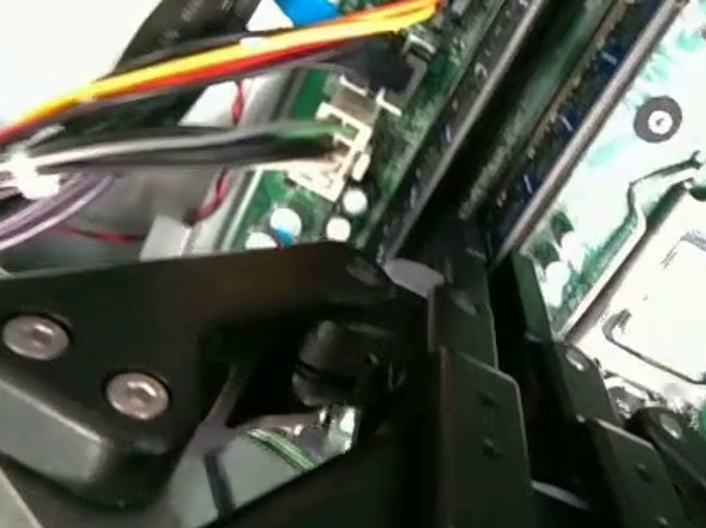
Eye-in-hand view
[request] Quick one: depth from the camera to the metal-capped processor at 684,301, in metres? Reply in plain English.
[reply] From where the picture was taken, the metal-capped processor at 684,301 is about 0.173 metres away.
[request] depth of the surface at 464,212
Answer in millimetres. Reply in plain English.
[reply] The estimated depth of the surface at 464,212 from the camera is 171 millimetres.
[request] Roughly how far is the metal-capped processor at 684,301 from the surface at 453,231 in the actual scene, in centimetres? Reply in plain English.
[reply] As the crow flies, the metal-capped processor at 684,301 to the surface at 453,231 is 6.8 centimetres.
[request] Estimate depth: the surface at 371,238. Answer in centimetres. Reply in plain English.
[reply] The camera is separated from the surface at 371,238 by 17.5 centimetres.
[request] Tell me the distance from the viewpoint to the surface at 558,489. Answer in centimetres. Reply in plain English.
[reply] The surface at 558,489 sits 9.2 centimetres from the camera.
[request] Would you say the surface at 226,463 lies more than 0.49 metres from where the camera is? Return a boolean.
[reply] false
